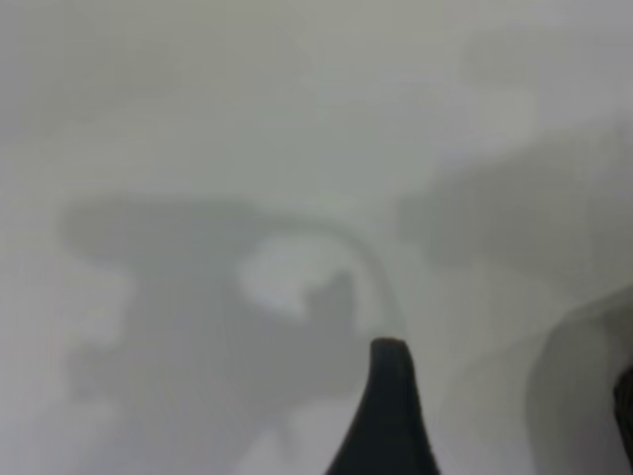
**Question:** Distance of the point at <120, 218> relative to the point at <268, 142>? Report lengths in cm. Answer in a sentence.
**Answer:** The direct distance between the point at <268, 142> and the point at <120, 218> works out to 8.5cm.

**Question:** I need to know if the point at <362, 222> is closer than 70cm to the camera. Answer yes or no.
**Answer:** Yes

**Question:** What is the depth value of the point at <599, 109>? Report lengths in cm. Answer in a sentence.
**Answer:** The point at <599, 109> is at a depth of 35.5cm.

